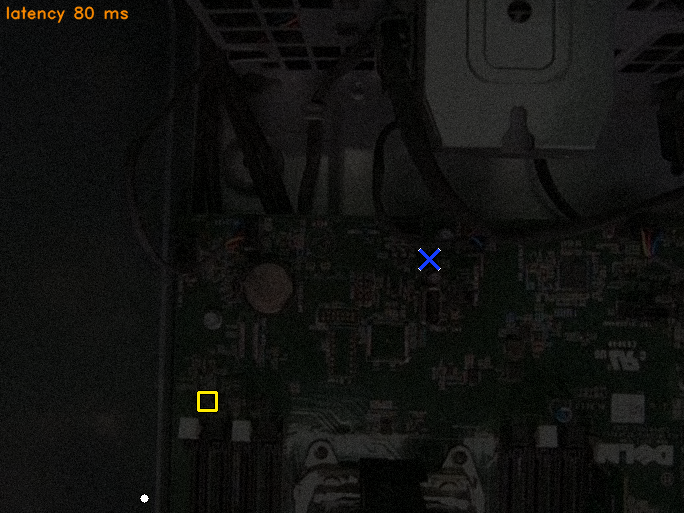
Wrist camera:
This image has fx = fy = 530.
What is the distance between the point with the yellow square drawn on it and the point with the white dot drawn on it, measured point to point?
4.2 centimeters
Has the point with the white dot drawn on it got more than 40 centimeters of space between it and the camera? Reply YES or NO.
NO
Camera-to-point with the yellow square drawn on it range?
21.9 centimeters
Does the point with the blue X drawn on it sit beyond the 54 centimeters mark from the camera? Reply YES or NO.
NO
